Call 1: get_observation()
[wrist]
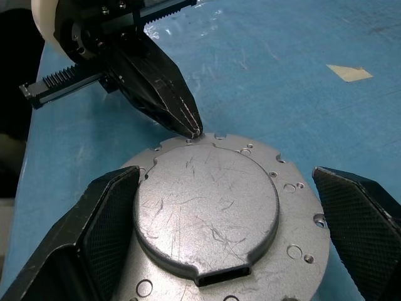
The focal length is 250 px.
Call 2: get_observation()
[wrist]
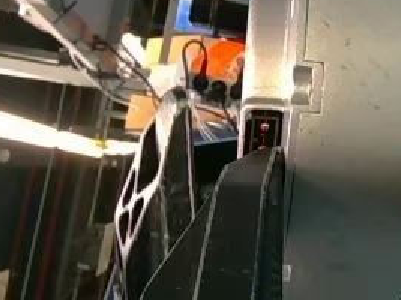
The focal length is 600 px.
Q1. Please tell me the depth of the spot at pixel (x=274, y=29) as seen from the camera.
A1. 100 millimeters.

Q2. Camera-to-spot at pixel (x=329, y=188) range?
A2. 89 millimeters.

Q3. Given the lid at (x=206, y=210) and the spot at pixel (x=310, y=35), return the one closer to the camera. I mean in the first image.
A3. The lid at (x=206, y=210).

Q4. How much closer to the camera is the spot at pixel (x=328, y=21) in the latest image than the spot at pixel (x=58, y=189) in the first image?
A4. 85 millimeters.

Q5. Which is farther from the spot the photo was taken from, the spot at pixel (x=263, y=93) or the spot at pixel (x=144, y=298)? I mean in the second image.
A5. The spot at pixel (x=263, y=93).

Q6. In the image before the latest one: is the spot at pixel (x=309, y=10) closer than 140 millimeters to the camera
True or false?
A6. False.

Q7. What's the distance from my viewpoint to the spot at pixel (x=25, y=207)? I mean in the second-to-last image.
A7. 166 millimeters.

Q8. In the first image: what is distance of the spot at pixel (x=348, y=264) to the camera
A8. 77 millimeters.

